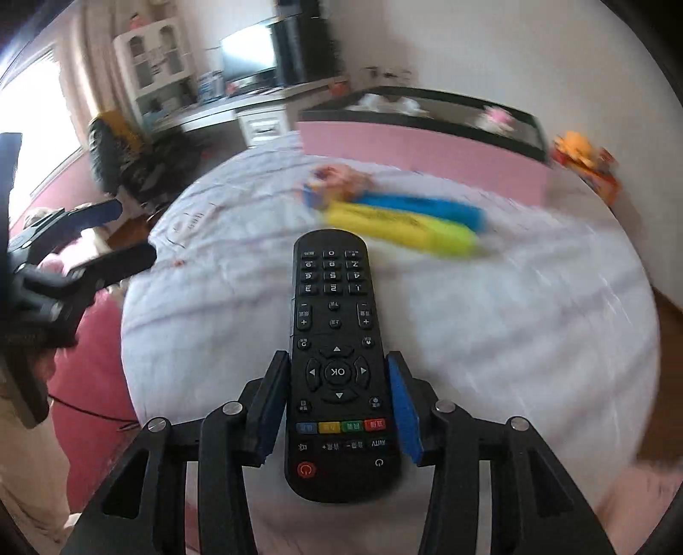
the point at (275, 390) depth value	8.6 cm
the point at (261, 474) depth estimate	8.8 cm
the point at (553, 348) distance from viewpoint	10.1 cm
straight-line distance the point at (418, 401) to the point at (535, 361)	7.5 cm
nearer item, the point at (535, 361) vs the point at (262, 205)	the point at (535, 361)
estimated 3D distance, the point at (262, 205) to the point at (275, 390)	17.7 cm
